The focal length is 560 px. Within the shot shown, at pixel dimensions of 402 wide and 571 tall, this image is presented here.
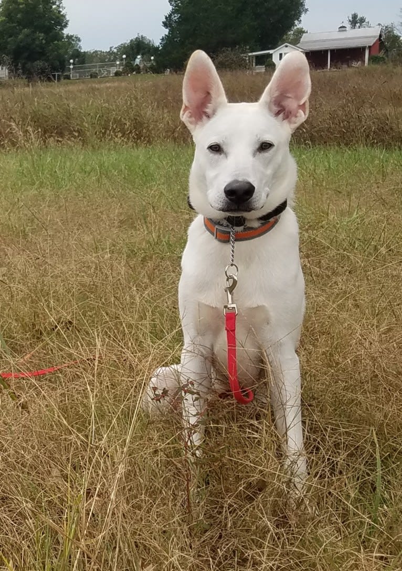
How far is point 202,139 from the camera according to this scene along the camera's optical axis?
1.94 metres

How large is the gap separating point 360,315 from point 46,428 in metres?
1.56

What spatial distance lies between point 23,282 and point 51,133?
5978 millimetres

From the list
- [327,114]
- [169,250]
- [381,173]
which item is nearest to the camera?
[169,250]

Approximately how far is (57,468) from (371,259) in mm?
2263

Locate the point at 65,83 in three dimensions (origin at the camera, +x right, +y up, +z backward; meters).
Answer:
(-3.55, 5.30, -14.79)

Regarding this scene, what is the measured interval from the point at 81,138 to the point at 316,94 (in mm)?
4004

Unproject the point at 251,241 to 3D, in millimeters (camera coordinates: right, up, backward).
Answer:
(177, 152, -1969)

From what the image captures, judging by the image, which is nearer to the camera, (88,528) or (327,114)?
(88,528)

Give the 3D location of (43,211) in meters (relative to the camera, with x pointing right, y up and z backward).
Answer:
(-1.29, 0.61, -4.62)

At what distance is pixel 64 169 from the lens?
605 cm

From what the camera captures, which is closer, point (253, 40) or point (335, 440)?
point (335, 440)

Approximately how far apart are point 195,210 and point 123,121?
6970mm

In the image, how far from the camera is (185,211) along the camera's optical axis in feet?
14.7

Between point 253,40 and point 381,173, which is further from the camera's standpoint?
point 253,40

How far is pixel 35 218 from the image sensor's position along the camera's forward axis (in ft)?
14.6

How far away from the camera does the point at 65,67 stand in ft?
169

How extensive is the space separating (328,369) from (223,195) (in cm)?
90

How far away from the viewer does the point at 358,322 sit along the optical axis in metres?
2.64

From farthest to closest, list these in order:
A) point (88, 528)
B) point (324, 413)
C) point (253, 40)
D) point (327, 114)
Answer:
point (253, 40) → point (327, 114) → point (324, 413) → point (88, 528)

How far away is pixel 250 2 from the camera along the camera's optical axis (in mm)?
45812

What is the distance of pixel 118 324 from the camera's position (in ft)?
8.59

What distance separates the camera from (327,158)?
627 centimetres
